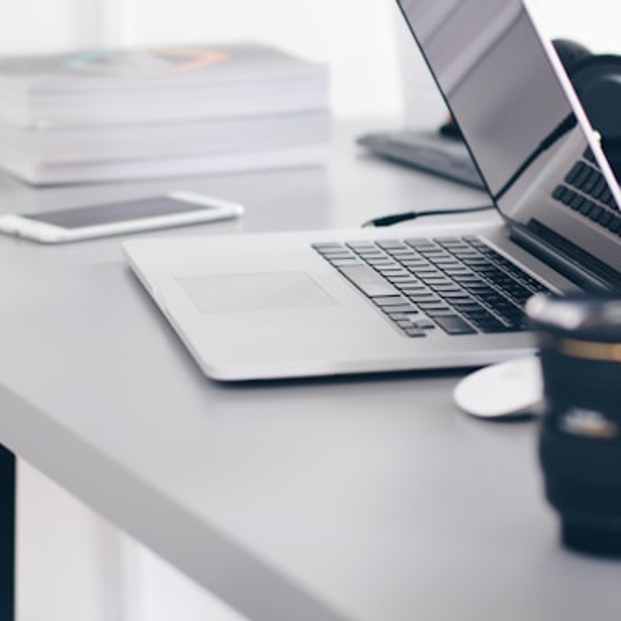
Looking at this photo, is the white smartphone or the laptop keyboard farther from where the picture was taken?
The farther one is the white smartphone.
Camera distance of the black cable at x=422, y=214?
It's 1.39 m away.
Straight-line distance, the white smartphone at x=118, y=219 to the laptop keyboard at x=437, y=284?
I'd say 0.27 m.
